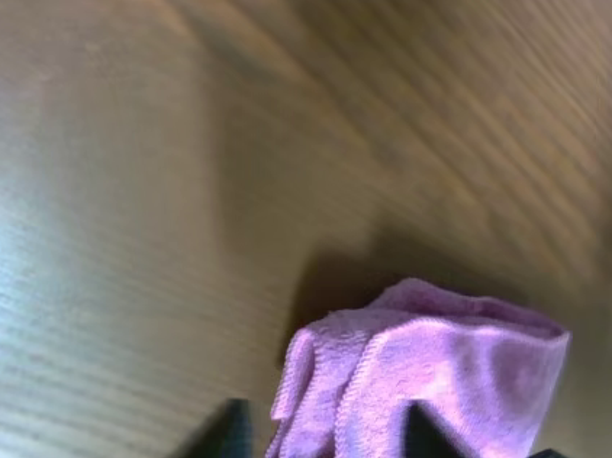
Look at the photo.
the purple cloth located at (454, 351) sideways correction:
Right by 5.9 cm.
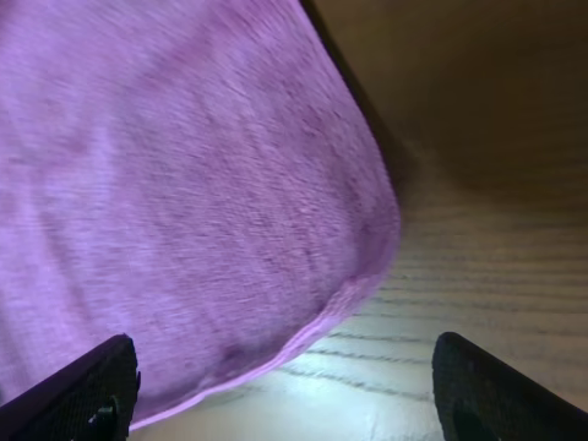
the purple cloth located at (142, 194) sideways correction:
Left by 6.7 cm.
